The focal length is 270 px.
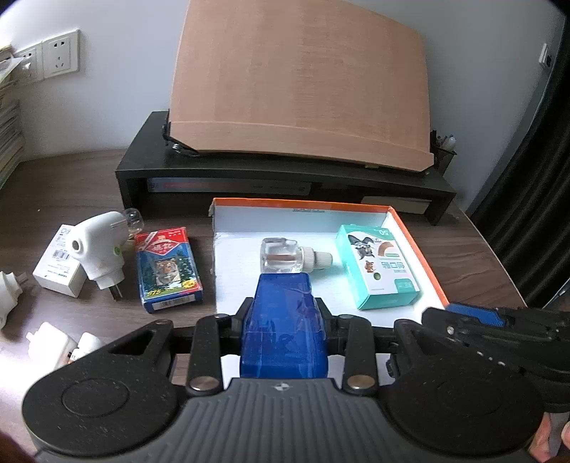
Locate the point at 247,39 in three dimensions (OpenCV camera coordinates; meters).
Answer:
(-0.046, -0.260, 0.264)

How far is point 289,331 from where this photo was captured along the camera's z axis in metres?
0.10

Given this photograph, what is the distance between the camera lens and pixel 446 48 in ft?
1.19

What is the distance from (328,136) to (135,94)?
338mm

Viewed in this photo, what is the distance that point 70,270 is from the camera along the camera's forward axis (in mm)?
201

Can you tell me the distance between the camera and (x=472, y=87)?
43.3cm

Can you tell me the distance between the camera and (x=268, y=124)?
287mm

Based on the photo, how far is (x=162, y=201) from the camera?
1.085 feet

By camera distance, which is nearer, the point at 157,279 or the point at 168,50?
the point at 157,279

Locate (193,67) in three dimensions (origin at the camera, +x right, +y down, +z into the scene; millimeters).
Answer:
(-111, -215, 258)

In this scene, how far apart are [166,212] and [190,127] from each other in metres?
0.12

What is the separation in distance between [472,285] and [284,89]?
0.39 m

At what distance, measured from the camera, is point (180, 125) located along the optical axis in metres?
0.26

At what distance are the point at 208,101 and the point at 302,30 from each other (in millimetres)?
168

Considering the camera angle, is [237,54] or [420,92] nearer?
[237,54]

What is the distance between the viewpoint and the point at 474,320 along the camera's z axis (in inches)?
4.84

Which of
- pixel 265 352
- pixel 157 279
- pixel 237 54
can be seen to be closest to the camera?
pixel 265 352

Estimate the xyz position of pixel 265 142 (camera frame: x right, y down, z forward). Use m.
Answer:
(-0.021, -0.115, 0.290)

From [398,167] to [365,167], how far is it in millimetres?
54

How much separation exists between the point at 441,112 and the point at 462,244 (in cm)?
31.8

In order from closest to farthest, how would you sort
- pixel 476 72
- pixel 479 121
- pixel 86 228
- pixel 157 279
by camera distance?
pixel 86 228 < pixel 157 279 < pixel 476 72 < pixel 479 121

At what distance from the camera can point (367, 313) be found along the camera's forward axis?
266mm
